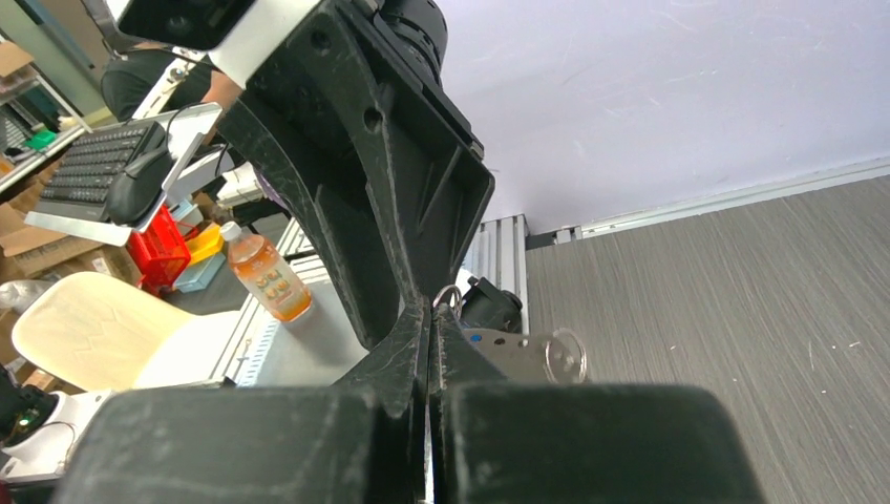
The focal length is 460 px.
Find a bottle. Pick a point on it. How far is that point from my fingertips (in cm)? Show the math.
Where the fingertips would meet: at (430, 312), depth ≈ 14.9 cm
Bottle: at (257, 265), depth ≈ 74.8 cm
Forward = object depth - fingertip depth = 74.8 - 14.9 = 59.9 cm
Right of the fingertips ≈ -29.7 cm
Down from the fingertips ≈ -0.6 cm
Straight-line distance = √(forward² + right² + down²) = √(59.9² + (-29.7)² + (-0.6)²) = 66.9 cm
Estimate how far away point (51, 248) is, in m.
2.352
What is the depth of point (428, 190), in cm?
18.7
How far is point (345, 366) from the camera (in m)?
0.702
